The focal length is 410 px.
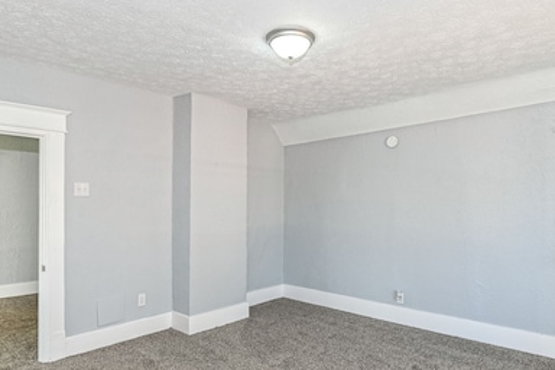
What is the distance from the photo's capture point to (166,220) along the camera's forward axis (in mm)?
4553

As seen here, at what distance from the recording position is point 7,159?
20.4 feet

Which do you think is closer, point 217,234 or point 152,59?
point 152,59

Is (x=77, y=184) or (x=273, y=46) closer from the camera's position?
(x=273, y=46)

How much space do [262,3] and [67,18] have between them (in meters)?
1.27

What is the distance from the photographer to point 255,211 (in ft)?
19.0

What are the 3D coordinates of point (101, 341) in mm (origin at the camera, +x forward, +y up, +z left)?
(3926, -1527, 1703)

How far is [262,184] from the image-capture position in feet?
19.3

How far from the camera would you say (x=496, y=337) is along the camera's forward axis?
13.3 ft

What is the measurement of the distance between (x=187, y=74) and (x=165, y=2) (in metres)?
1.35

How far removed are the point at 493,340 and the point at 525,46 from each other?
2.77 meters

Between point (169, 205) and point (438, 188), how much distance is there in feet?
9.82

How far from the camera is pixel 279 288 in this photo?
600 centimetres

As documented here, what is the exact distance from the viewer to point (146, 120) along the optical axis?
438cm

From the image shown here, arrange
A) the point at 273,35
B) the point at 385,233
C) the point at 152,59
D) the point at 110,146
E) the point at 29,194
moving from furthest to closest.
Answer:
the point at 29,194 > the point at 385,233 > the point at 110,146 > the point at 152,59 > the point at 273,35

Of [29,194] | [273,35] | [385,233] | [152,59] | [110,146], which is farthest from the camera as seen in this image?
[29,194]

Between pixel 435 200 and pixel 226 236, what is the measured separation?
2.40 meters

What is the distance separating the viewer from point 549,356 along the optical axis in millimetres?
3693

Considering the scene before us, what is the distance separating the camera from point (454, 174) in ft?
14.6

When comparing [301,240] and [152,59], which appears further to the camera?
[301,240]

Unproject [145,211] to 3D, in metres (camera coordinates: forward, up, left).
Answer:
(4.36, -0.29, 1.40)

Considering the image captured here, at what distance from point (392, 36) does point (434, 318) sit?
311cm

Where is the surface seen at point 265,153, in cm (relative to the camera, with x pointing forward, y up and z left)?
(594, 44, 18)
